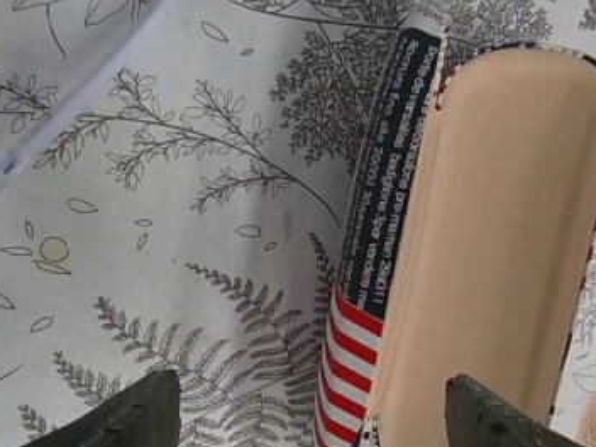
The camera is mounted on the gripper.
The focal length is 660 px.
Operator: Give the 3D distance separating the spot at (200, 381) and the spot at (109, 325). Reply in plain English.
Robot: distance from the spot at (200, 381) to the spot at (109, 325) is roughly 1.4 inches
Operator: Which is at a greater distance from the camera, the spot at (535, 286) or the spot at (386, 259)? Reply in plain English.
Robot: Comparing the spot at (386, 259) and the spot at (535, 286), the more distant object is the spot at (535, 286).
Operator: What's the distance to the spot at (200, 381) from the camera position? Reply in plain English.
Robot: From the viewpoint of this photo, the spot at (200, 381) is 8.3 inches away.
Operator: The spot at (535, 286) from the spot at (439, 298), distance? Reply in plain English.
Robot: The spot at (439, 298) lies at a distance from the spot at (535, 286) of about 1.3 inches.
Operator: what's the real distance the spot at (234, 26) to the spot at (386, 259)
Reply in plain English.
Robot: The segment joining the spot at (234, 26) and the spot at (386, 259) has a length of 3.2 inches.
